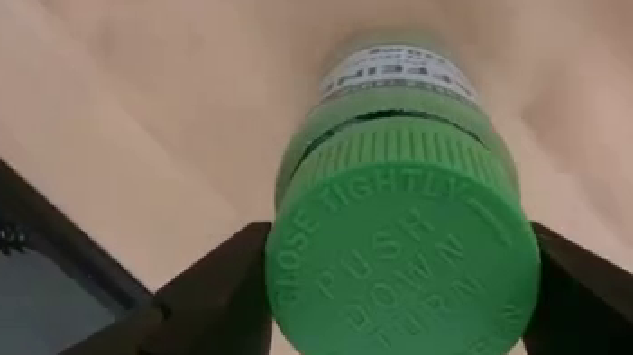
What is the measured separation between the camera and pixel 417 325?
0.092 metres

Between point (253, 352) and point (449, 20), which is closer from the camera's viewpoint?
point (253, 352)

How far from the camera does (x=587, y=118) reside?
0.595 ft

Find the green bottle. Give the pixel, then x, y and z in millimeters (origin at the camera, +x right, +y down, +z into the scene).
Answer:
[403,267], at (13, 14, 89)

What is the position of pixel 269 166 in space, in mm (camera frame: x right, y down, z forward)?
(-16, -4, 202)

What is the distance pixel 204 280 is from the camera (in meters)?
0.081

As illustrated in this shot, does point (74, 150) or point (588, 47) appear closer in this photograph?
point (588, 47)

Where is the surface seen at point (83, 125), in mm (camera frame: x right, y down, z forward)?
(-80, -18, 204)

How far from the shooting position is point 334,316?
9.3cm

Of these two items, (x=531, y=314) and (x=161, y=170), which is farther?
(x=161, y=170)

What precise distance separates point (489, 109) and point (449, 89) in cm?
7.5

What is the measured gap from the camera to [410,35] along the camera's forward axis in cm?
17.6

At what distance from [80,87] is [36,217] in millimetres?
56

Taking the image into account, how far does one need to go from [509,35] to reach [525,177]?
1.92 inches

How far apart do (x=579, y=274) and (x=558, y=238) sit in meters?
0.015

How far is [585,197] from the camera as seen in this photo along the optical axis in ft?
0.634

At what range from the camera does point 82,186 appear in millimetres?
215

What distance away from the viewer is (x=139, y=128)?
20.2 cm
